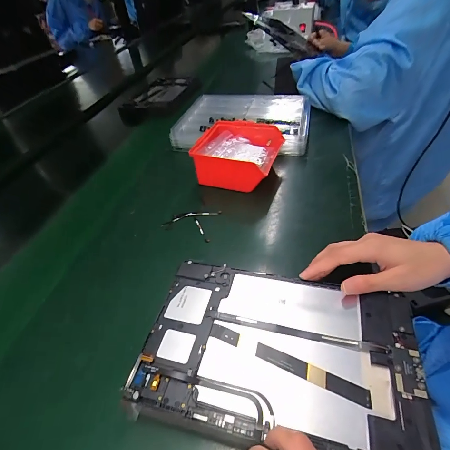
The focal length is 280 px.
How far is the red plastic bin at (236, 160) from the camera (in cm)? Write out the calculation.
Endpoints: (188, 151), (279, 151)
Actual span: about 16.2 cm
Span in the image = 279 - 188 = 91 px
Distance from the camera = focal length * actual span / span in the image = 280 * 16.2 / 91 = 49.8 cm
